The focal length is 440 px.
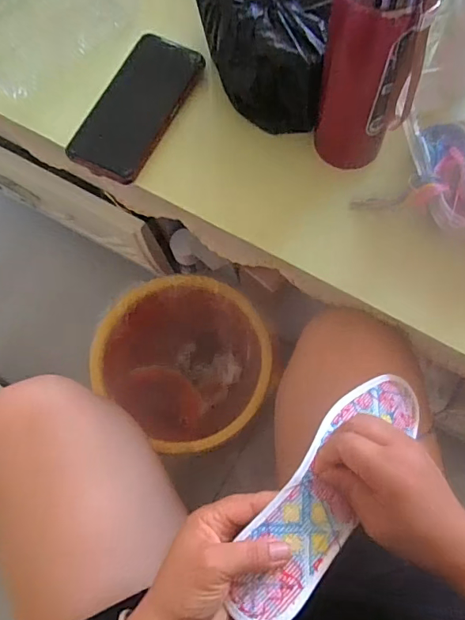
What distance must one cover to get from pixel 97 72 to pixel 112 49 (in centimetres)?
3.2

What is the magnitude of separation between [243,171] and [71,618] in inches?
17.33

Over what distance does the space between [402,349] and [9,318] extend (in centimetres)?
109.6

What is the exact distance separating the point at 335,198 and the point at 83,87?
292mm

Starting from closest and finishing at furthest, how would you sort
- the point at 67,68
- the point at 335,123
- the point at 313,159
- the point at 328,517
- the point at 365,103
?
the point at 328,517, the point at 365,103, the point at 335,123, the point at 313,159, the point at 67,68

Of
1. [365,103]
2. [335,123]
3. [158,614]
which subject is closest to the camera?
[158,614]

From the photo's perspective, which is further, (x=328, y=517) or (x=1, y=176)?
(x=1, y=176)

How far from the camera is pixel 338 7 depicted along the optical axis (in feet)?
1.063

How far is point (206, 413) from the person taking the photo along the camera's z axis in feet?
2.532

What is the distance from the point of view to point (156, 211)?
0.498m

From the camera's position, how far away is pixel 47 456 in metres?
0.398

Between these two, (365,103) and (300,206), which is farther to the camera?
(300,206)

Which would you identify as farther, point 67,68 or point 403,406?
point 67,68

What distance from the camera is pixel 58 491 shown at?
1.290 ft

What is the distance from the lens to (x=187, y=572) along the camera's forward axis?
11.27 inches

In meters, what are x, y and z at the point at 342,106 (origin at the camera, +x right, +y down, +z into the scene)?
(0.096, -0.174, 0.390)

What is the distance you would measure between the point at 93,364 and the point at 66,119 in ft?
1.027

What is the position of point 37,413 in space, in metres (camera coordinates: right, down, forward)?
(-0.172, 0.094, 0.407)

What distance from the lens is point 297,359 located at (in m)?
0.467

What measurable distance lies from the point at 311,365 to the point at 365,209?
6.35 inches

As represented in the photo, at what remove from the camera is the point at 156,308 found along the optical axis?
26.65 inches

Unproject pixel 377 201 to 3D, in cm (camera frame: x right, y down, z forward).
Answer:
(14.1, -10.3, 42.5)

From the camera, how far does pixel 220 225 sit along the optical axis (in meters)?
0.449
